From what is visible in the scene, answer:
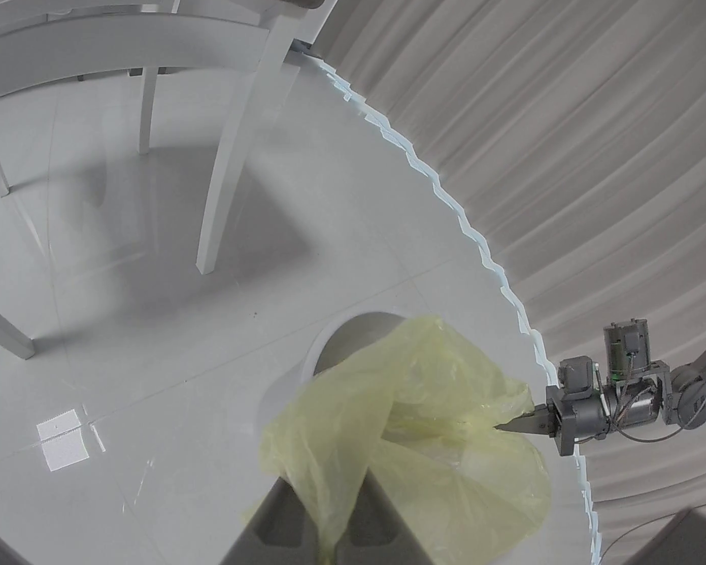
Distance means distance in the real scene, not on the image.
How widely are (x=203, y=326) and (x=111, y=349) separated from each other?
15.3 cm

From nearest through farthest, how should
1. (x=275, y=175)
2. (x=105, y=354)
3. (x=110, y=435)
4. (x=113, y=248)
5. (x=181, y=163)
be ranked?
(x=110, y=435) → (x=105, y=354) → (x=113, y=248) → (x=181, y=163) → (x=275, y=175)

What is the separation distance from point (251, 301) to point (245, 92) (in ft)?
1.142

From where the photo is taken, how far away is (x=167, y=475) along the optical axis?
9.78 inches

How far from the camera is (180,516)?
22.8 cm

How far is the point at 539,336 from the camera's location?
1166 millimetres

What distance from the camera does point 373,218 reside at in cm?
83.6

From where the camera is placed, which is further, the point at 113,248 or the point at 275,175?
the point at 275,175

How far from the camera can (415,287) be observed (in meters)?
0.778

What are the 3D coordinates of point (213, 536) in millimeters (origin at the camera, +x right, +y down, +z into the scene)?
(-186, 357, 235)

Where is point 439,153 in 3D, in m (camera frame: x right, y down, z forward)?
(0.455, -0.667, 1.286)

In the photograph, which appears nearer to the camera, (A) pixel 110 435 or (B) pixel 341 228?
(A) pixel 110 435

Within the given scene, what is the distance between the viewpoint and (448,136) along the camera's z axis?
121.2 cm

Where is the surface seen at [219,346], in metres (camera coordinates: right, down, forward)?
(-0.218, 0.104, 0.389)

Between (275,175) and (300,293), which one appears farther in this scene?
(275,175)

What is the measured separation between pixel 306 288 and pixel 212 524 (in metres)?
0.458

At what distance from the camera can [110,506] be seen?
17.8 centimetres

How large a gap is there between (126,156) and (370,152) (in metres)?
0.938

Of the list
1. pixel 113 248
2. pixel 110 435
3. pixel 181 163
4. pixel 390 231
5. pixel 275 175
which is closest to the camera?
pixel 110 435

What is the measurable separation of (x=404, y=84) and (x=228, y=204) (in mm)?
1438

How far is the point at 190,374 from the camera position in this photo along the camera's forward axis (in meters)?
0.340

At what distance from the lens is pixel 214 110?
692 millimetres

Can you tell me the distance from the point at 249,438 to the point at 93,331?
11.82 inches
